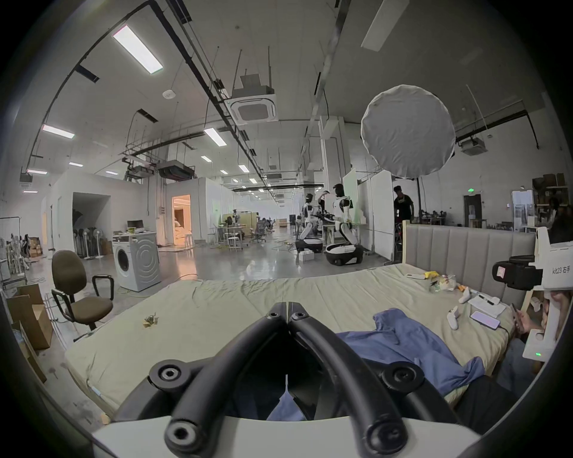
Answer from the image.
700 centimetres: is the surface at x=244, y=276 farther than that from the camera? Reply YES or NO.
NO.
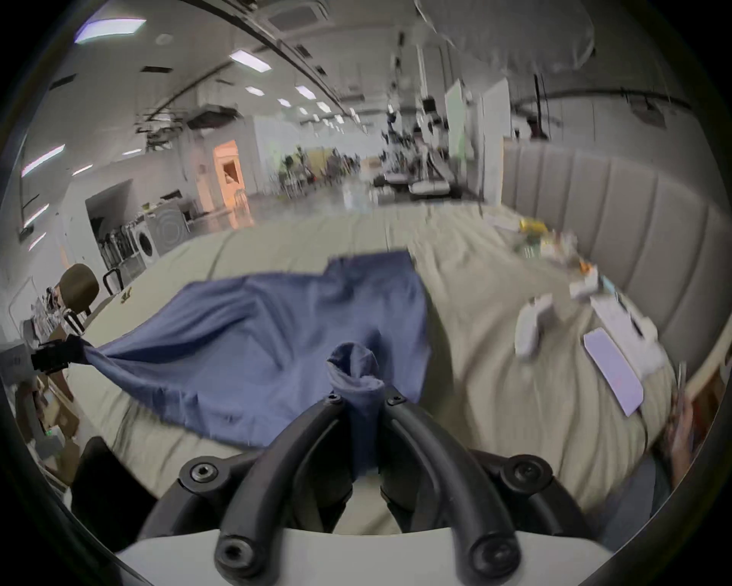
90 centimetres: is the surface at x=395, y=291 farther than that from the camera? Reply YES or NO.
NO.
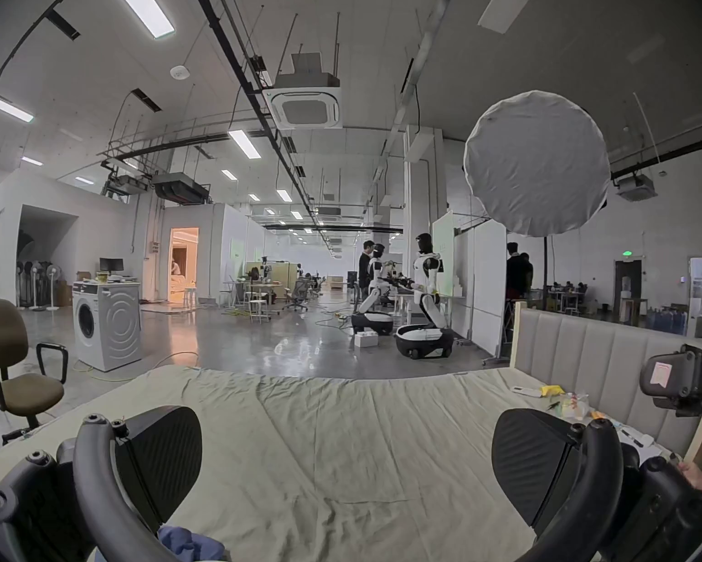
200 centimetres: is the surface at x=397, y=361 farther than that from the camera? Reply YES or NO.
YES.
